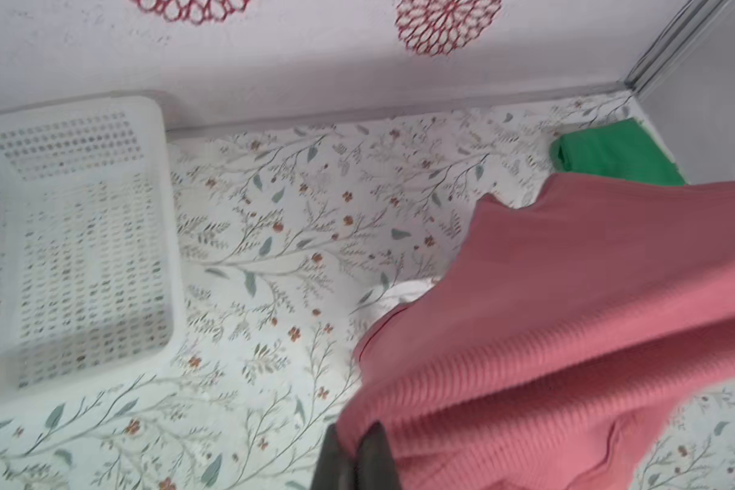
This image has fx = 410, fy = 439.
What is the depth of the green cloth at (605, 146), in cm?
68.2
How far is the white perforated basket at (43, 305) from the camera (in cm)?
47.9
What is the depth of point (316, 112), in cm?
71.7
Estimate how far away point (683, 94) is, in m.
0.773
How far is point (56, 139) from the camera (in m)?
0.548
